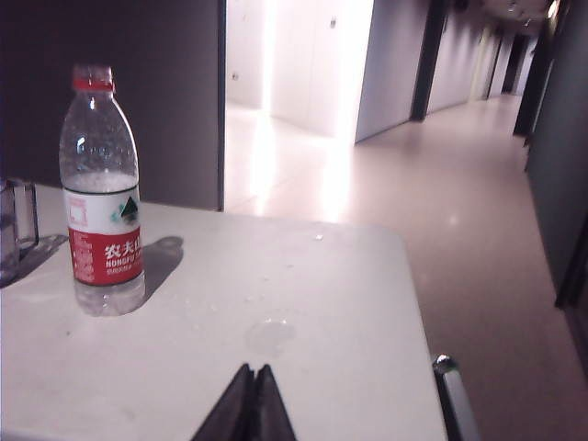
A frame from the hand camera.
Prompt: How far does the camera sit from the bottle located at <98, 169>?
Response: It's 0.361 m away.

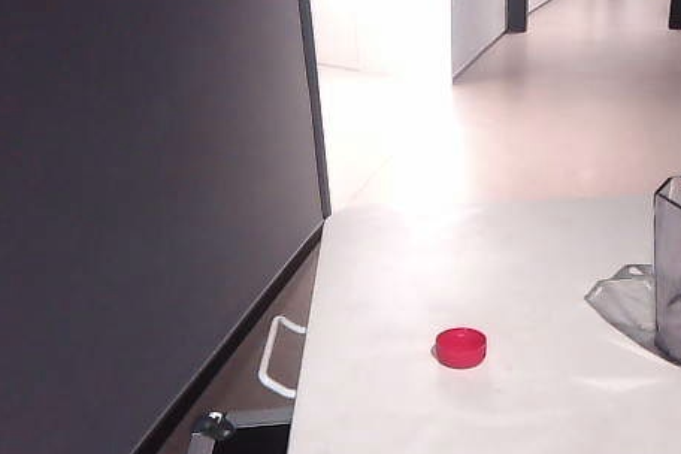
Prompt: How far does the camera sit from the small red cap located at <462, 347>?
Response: It's 0.435 m away.

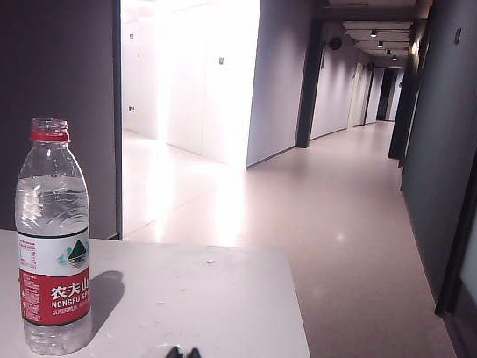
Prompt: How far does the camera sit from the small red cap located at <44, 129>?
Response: It's 0.354 m away.

